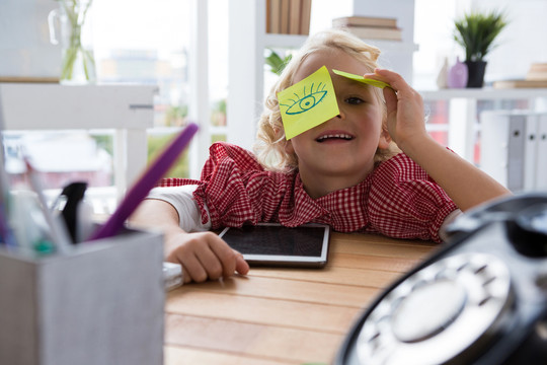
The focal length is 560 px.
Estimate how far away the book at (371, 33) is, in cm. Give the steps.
Edge pixels: (342, 30), (401, 33)
Real size parallel to the image plane ≈ 24.4 cm
Apparent size = sqrt((401 - 342)^2 + (33 - 30)^2) = 59 px
Depth = focal length * real size / apparent size = 560 * 24.4 / 59 = 231.6 cm
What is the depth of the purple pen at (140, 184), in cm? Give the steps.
Edge pixels: (195, 123), (102, 238)
Real size parallel to the image plane ≈ 7.6 cm
Apparent size = sqrt((195 - 102)^2 + (238 - 123)^2) = 148 px
Depth = focal length * real size / apparent size = 560 * 7.6 / 148 = 28.8 cm
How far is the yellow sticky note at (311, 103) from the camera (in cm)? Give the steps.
Edge pixels: (280, 115), (334, 89)
Real size parallel to the image plane ≈ 9.6 cm
Apparent size = sqrt((334 - 280)^2 + (115 - 89)^2) = 60 px
Depth = focal length * real size / apparent size = 560 * 9.6 / 60 = 89.6 cm
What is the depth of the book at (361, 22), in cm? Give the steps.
Edge pixels: (332, 20), (396, 23)
Real size parallel to the image plane ≈ 26.6 cm
Apparent size = sqrt((396 - 332)^2 + (23 - 20)^2) = 64 px
Depth = focal length * real size / apparent size = 560 * 26.6 / 64 = 232.8 cm
